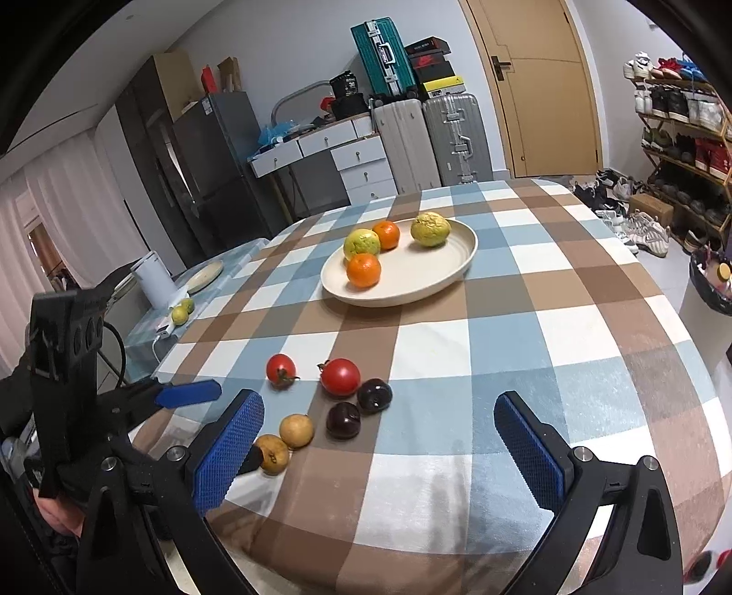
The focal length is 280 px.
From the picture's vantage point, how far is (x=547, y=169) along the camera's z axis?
2192 millimetres

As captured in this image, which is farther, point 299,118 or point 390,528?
point 299,118

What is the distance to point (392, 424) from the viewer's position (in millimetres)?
221

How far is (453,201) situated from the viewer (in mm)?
587

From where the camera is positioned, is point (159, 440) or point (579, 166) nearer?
point (159, 440)

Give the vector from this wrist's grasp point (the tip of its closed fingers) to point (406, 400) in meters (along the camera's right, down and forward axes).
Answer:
(0.023, 0.035, 0.106)

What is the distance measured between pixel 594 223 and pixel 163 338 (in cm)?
121.3

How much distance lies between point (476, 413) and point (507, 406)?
4.62 inches

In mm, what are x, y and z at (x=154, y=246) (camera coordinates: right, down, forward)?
(-2966, -938, 2743)

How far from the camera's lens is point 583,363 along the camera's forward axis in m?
0.200

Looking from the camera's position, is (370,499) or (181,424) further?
(181,424)

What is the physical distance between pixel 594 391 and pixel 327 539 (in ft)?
0.782

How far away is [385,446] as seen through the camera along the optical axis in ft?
0.677

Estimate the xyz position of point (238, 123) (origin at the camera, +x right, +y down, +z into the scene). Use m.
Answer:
(-1.316, -1.813, 1.913)

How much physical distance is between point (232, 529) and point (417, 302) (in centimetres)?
31.5

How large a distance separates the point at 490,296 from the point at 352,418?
0.666 ft

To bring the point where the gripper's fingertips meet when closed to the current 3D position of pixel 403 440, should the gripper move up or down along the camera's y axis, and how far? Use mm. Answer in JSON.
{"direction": "down", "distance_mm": 60}

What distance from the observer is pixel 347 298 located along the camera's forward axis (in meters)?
0.331

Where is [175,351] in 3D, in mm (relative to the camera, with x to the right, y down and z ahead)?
(-391, 66, 434)

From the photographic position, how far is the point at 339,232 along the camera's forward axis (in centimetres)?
62.2

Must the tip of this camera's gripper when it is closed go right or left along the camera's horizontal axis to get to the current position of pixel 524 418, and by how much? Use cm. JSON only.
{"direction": "right", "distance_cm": 5.1}

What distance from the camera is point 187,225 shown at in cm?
260.9

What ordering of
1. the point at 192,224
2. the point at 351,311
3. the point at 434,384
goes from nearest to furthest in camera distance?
the point at 434,384 → the point at 351,311 → the point at 192,224

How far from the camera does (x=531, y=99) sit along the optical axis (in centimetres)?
174.8

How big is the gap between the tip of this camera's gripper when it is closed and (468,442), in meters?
0.105

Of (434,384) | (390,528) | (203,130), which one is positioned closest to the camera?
(390,528)

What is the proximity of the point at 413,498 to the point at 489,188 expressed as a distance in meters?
0.674
